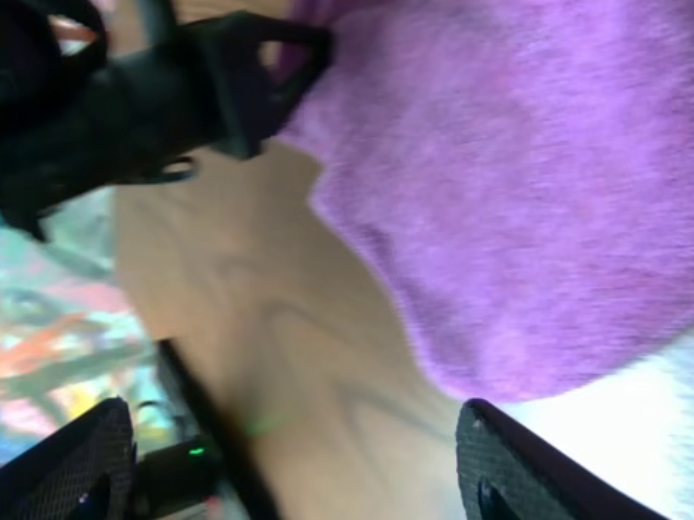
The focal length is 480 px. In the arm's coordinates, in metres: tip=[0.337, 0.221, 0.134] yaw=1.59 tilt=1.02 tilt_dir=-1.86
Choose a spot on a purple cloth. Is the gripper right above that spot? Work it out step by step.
Purple cloth: at (532, 127)
Going straight down, the gripper lands at: (630, 322)
Offset right in the image ≈ -0.044 m
Offset up in the image ≈ 0.072 m
Image right, in the arm's axes = (cos(yaw), sin(yaw)) = (cos(1.59), sin(1.59)) = (-0.019, 1.000)
Image up, in the arm's axes = (-sin(yaw), cos(yaw)) = (-1.000, -0.019)
Move = offset right × image right + offset up × image up = -0.044 × (-0.019, 1.000) + 0.072 × (-1.000, -0.019) = (-0.071, -0.045) m
Target = tip + move = (0.337, 0.221) + (-0.071, -0.045) = (0.266, 0.176) m
Distance to move = √((-0.071)² + (-0.045)²) = 0.084 m
Lined up (within 0.02 m)? 0.084 ≥ 0.02, so no
